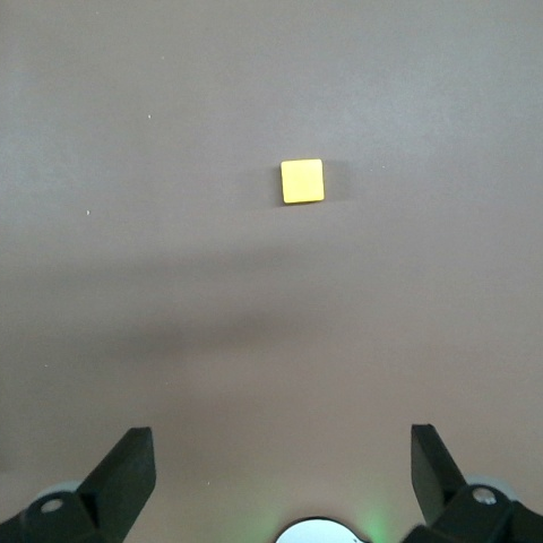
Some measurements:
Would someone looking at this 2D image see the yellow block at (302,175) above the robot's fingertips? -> Yes.
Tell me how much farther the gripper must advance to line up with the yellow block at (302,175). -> About 0.397 m.
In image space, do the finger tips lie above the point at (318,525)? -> Yes.
